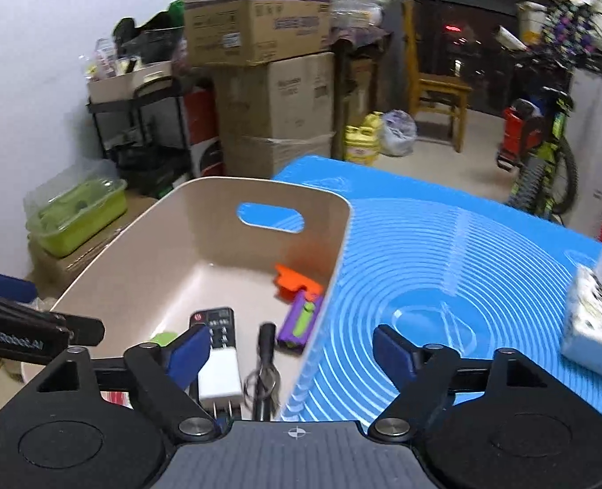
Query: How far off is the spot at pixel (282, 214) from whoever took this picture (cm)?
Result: 52.1 centimetres.
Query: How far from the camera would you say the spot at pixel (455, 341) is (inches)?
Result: 12.7 inches.
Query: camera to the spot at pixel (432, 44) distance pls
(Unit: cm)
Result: 247.7 centimetres.
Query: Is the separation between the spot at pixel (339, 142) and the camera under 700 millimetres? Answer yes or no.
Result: No.
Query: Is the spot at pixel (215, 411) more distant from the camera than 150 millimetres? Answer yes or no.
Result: Yes.
